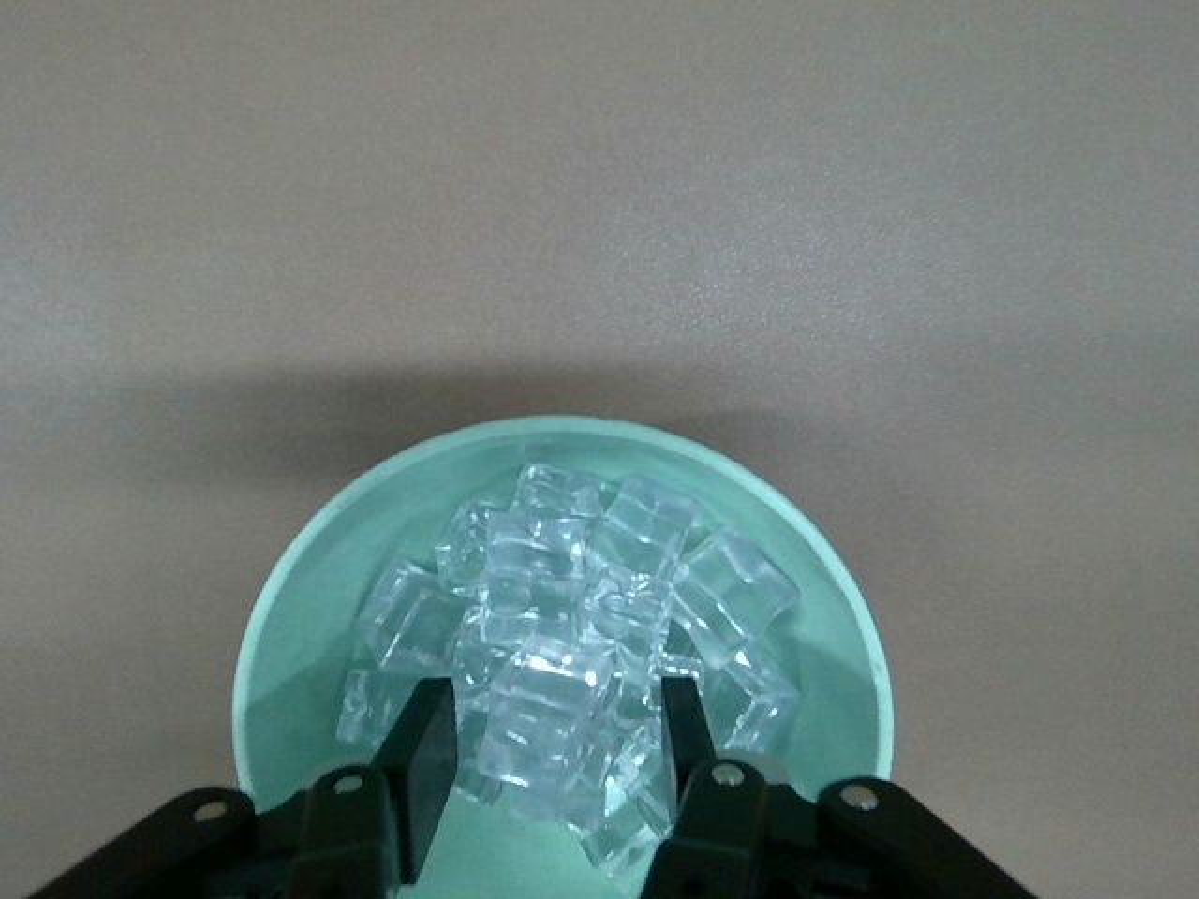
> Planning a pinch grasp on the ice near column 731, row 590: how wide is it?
2.5 cm.
